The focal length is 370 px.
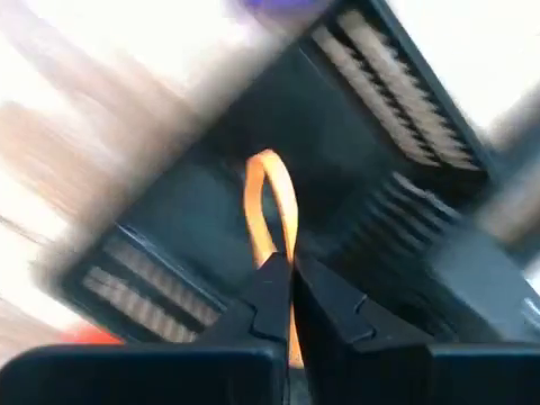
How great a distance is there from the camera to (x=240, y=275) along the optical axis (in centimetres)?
20.5

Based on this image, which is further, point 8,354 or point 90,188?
point 8,354

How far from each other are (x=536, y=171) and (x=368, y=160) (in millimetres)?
96

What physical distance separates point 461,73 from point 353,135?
66mm

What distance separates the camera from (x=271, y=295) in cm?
7.6

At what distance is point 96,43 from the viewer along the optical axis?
0.524ft

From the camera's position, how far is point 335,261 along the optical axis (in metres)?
0.203

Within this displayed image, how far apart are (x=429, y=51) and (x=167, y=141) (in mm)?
139

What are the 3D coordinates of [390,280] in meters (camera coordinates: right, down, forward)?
(0.061, 0.040, 0.187)

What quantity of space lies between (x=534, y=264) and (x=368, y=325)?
20.8 cm

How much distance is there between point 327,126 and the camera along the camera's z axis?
0.610ft

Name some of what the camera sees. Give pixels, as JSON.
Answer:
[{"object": "orange band", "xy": [271, 208]}]

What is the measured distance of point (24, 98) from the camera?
0.161m

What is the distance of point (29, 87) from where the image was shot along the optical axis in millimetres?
161

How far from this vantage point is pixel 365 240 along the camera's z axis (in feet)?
0.654

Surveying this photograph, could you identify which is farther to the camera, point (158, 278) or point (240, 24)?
point (158, 278)

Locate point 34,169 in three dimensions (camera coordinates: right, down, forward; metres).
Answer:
(-0.113, -0.016, 0.172)
